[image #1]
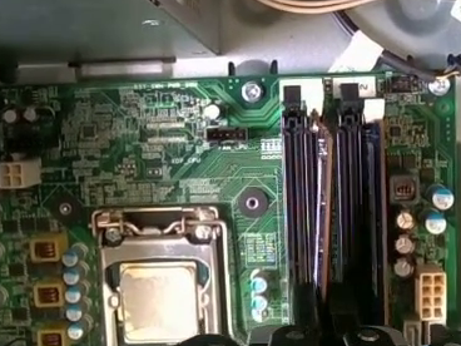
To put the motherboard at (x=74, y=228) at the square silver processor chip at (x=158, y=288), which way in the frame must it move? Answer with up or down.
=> down
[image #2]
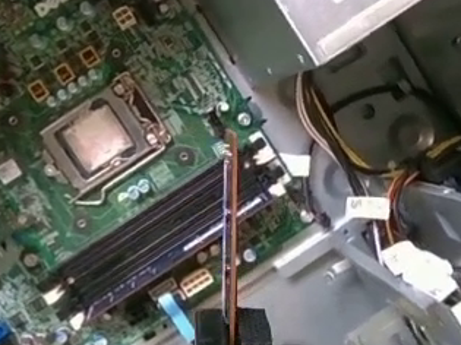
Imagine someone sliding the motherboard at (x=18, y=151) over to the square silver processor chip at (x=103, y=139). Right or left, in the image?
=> right
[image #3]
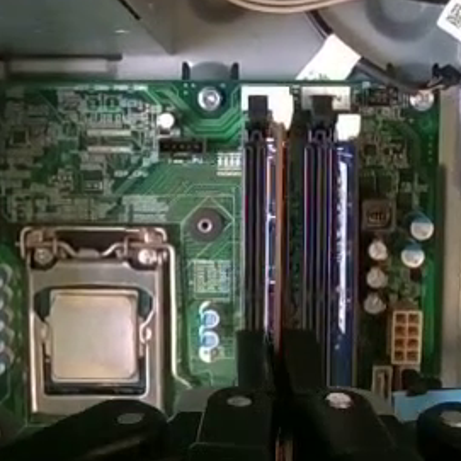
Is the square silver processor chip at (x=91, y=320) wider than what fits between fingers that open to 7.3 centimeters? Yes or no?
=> no
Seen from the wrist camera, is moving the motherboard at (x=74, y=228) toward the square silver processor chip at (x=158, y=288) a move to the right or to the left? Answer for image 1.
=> right
